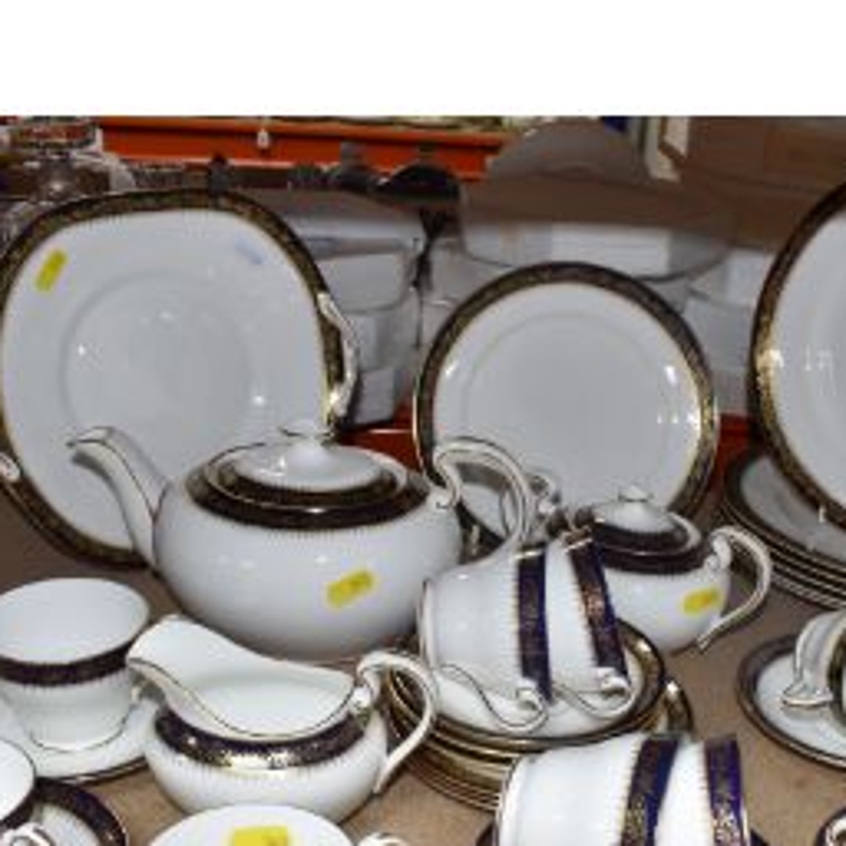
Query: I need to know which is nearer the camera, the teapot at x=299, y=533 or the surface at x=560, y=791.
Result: the surface at x=560, y=791
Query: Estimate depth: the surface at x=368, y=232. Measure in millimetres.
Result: ~1159 millimeters
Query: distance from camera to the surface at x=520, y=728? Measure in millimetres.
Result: ~891 millimeters
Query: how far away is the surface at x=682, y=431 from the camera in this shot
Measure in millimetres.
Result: ~1091 millimeters
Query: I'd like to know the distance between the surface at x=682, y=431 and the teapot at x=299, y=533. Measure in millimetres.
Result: ~277 millimeters
